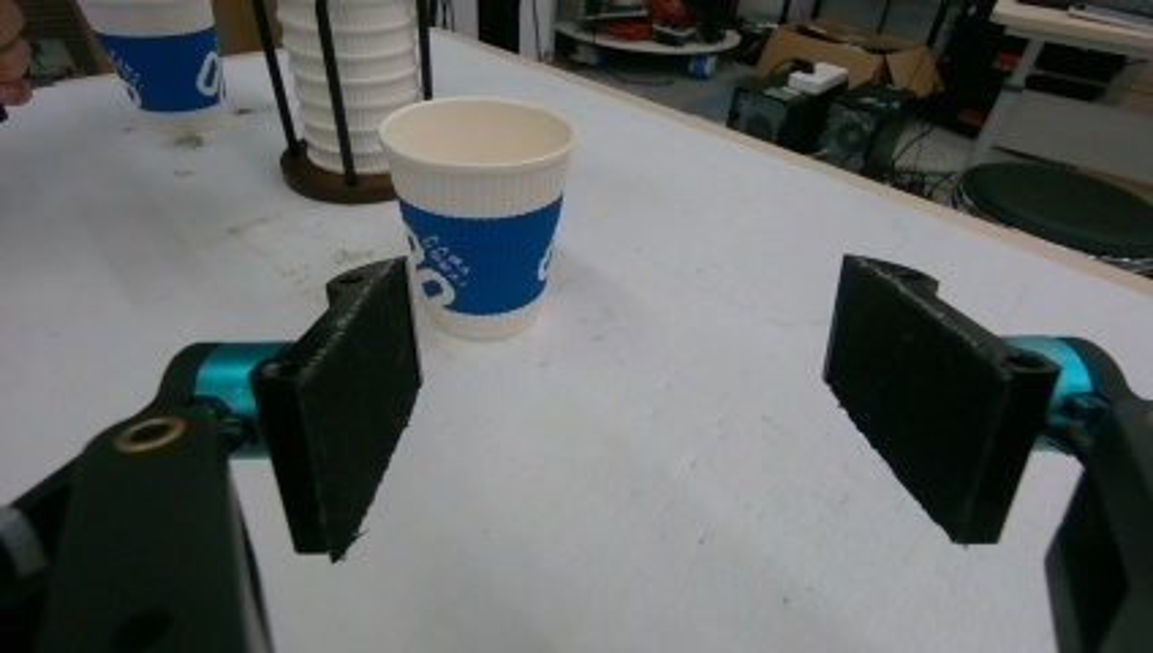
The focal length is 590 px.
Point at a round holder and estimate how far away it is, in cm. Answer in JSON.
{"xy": [324, 186], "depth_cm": 36.6}
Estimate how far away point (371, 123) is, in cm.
36.2
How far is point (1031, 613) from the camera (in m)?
0.192
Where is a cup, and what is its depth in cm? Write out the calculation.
Position in the image: (477, 151)
Edges: (475, 99), (475, 338)
Size in pixels = 338 - 99 = 239 px
Actual size ≈ 11.0 cm
Depth = focal length × actual size / size in pixels = 590 × 11.0 / 239 = 27.2 cm
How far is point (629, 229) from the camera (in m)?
0.370
